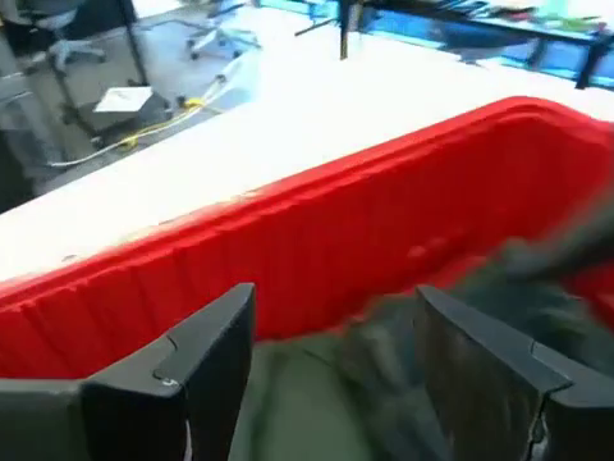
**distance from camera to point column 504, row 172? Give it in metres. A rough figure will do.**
0.45m.

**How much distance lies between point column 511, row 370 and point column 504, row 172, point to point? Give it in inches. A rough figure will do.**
17in.

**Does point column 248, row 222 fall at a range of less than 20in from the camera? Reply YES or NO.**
YES.

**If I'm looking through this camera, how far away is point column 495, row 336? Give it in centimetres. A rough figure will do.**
8cm.

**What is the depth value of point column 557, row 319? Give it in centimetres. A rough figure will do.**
34cm.

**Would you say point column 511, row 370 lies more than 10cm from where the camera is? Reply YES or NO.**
NO.

